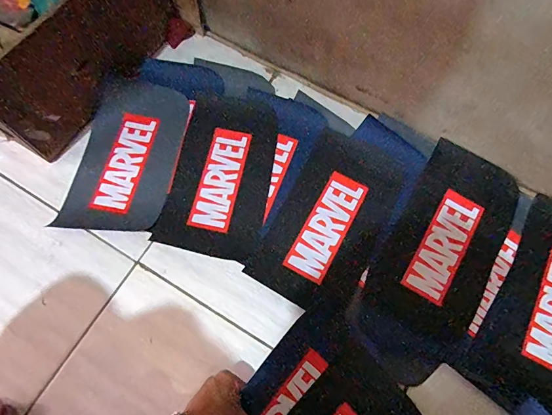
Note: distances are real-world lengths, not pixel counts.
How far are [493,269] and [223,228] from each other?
393 mm

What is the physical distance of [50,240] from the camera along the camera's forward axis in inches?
21.65

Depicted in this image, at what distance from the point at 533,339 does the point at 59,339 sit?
636 millimetres

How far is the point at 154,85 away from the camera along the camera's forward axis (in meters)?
0.606

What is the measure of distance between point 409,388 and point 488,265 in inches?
8.20

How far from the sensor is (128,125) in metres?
0.597

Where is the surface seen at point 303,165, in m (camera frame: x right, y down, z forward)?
(0.044, -0.065, 0.586)

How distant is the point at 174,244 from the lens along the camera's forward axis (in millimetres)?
530

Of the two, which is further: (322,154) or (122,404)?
(322,154)

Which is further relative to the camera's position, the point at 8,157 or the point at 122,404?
the point at 8,157

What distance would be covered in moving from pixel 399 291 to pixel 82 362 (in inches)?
17.32

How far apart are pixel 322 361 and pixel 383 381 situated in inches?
3.23

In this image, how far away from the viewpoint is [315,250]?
541 mm

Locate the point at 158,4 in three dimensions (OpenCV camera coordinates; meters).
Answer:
(-0.183, -0.316, 0.582)

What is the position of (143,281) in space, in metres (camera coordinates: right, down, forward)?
(-0.188, 0.104, 0.528)

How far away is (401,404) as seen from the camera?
0.471 metres

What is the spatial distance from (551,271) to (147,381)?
57.9 cm

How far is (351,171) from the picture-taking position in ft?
1.897

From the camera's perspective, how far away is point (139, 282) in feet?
1.730

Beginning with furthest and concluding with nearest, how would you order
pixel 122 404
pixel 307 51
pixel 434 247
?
pixel 307 51 → pixel 434 247 → pixel 122 404

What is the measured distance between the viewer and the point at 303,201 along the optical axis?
564mm

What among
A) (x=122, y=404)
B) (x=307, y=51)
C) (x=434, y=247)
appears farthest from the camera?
(x=307, y=51)
